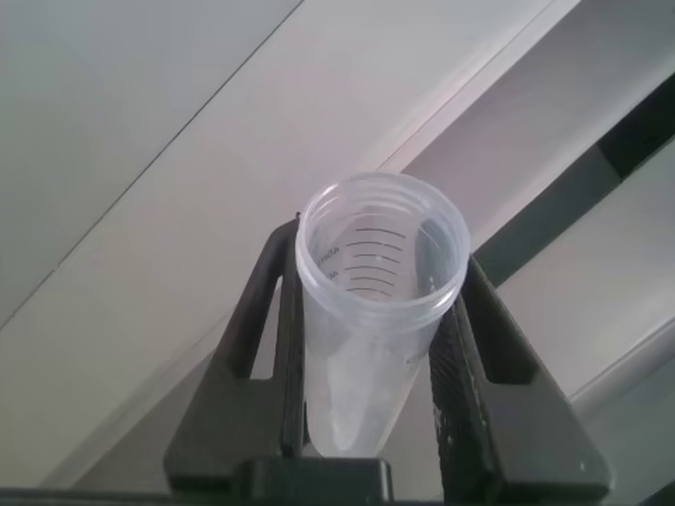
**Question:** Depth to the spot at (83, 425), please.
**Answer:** Maybe 82.7 cm.

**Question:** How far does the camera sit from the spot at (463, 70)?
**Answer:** Approximately 66.1 cm.

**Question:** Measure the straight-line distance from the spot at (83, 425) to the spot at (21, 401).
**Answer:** My estimate is 21.8 cm.

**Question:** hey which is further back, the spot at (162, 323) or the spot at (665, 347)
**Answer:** The spot at (665, 347), by depth.

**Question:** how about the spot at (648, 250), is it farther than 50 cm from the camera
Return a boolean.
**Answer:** true

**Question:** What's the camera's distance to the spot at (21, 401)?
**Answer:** The camera is 92.9 cm from the spot at (21, 401).

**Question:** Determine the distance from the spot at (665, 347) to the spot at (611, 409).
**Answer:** About 27.9 cm apart.

